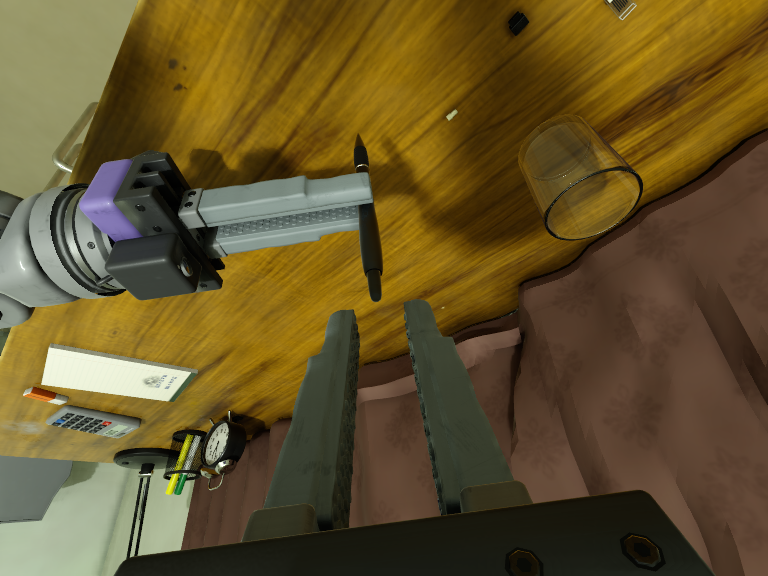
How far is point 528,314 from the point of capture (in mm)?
521

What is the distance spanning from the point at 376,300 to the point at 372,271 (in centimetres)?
1.6

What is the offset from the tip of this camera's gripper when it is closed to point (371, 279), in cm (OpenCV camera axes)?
(-0.5, -1.9, 2.2)

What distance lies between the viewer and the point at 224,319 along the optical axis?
0.559 metres

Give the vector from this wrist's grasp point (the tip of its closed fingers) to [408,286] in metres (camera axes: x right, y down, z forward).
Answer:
(0.037, -0.017, 0.373)

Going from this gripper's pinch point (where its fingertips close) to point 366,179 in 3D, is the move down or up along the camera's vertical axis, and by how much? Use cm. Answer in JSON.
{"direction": "up", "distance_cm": 7.8}

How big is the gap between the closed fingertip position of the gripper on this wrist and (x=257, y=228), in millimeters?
114

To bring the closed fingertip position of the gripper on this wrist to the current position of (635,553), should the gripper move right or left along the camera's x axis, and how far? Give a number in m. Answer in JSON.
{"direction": "right", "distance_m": 0.033}

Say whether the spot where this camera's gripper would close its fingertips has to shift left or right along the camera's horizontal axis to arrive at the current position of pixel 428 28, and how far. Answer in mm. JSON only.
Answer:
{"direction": "right", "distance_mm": 35}

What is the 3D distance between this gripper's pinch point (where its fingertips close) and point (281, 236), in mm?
102

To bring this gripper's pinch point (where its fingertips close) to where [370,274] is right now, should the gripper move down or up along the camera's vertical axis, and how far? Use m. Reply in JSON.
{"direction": "up", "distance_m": 0.022}

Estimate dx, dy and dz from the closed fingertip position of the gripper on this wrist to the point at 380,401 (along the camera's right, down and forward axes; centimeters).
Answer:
(-0.5, 18.5, 49.4)

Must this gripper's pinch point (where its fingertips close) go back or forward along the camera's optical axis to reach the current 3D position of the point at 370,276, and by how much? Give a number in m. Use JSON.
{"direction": "forward", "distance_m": 0.024}

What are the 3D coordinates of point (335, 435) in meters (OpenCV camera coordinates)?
(-0.012, 0.036, 0.092)

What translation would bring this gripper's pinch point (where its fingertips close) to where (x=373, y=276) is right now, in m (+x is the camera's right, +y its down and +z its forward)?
(-0.004, -0.021, 0.023)

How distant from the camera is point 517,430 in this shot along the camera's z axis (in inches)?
17.77

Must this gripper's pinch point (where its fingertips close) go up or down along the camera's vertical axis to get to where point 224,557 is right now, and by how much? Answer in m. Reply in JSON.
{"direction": "down", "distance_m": 0.025}

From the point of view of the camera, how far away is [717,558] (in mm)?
313
